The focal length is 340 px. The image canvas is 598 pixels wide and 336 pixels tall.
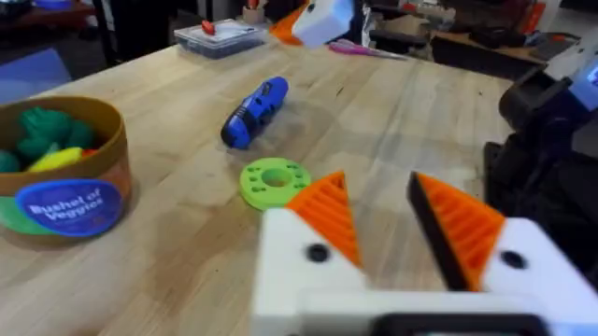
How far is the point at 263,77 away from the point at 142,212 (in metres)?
0.43

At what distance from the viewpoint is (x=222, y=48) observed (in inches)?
29.92

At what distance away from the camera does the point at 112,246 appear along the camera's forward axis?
0.33 meters

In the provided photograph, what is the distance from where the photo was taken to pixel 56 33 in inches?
123.95

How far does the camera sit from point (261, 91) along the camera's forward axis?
55.2 cm

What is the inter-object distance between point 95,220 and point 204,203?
11.0cm

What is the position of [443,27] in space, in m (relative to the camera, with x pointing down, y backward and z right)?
(-0.820, -1.938, 0.837)

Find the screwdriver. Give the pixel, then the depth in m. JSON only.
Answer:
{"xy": [254, 111], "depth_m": 0.513}

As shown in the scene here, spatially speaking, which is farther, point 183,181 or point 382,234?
point 183,181

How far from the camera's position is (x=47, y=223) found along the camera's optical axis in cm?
29.8

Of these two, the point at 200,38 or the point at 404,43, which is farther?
the point at 404,43

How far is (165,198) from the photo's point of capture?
0.40 meters

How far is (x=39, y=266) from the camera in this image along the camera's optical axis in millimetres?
309

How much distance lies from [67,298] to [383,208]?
0.34 metres

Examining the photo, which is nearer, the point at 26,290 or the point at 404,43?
the point at 26,290

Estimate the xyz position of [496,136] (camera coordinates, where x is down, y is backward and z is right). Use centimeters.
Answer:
(-6.2, -60.9, 35.8)

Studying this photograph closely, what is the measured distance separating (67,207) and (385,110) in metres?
0.53

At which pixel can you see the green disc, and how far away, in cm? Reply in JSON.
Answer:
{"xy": [276, 180], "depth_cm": 43.5}

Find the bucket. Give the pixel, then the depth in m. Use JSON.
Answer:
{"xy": [64, 173], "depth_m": 0.277}

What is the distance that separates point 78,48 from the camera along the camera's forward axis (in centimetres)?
291.8
